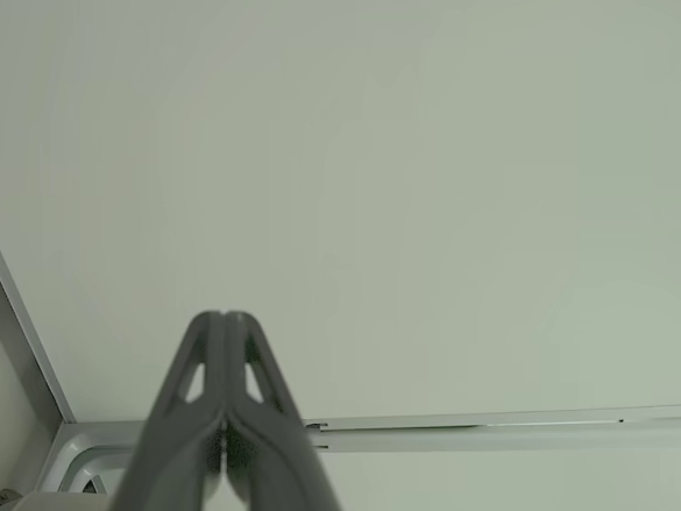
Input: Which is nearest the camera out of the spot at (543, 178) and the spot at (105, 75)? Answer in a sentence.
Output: The spot at (105, 75) is nearer.
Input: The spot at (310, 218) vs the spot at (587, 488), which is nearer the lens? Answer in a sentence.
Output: The closer one is the spot at (310, 218).
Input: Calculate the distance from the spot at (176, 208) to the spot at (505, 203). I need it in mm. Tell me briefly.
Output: ~380 mm
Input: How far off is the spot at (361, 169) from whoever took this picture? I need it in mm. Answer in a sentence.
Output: That's 673 mm.
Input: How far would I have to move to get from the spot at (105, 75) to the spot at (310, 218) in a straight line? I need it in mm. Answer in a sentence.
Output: The distance is about 285 mm.
